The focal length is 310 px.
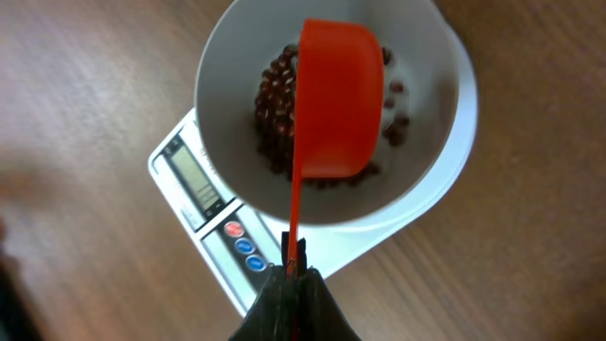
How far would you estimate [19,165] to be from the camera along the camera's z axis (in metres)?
0.308

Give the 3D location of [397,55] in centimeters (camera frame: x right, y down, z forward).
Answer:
(5.2, -6.1, 16.3)

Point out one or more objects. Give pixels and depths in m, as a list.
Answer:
- bowl (431, 65): 0.141 m
- beans (273, 95): 0.178 m

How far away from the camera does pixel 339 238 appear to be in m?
0.198

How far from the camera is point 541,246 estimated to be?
188 millimetres

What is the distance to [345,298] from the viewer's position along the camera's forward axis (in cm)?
22.1

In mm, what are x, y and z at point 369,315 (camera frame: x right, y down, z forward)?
(49, 103, 216)

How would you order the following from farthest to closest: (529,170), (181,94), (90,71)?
(90,71) > (181,94) > (529,170)

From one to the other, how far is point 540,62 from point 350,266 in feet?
0.585

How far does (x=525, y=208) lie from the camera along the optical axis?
19.0cm

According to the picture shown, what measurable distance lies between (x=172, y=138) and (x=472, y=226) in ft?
0.723

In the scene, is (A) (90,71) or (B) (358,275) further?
(A) (90,71)

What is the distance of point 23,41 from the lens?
0.997 feet

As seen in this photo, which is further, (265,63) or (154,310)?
(154,310)

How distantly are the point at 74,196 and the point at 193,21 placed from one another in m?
0.198

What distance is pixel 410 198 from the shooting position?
171 mm

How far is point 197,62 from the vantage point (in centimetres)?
25.1

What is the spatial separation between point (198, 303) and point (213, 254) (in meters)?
0.056
